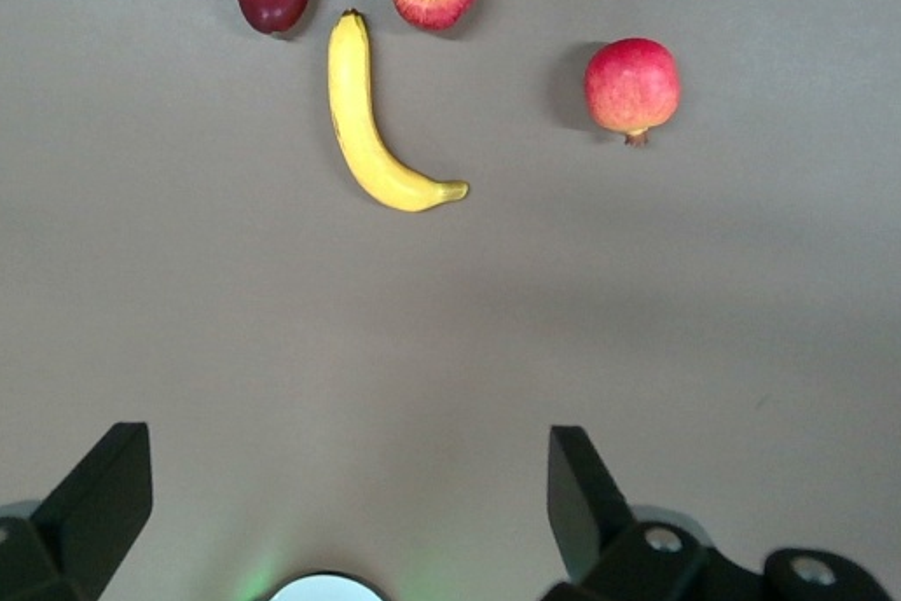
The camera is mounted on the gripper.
**Along the line the hand is pointing, how far ahead of the fingertips does the banana at (398,187) lie in cm? Answer in JSON.**
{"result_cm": 43.6}

**sideways + vertical offset from gripper axis to the banana at (398,187)
(in cm) Answer in JSON. Positive means right and up.**
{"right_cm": 1.6, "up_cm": 3.9}

